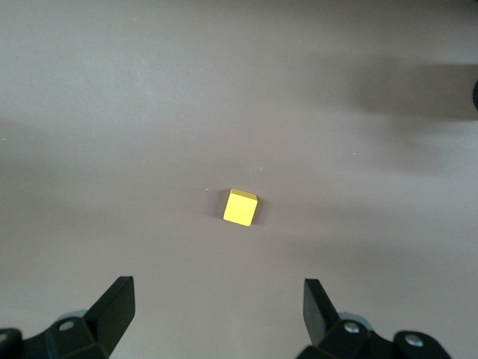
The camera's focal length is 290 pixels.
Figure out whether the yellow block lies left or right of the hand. Right.
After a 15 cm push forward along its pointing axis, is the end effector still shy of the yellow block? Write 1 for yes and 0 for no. 1
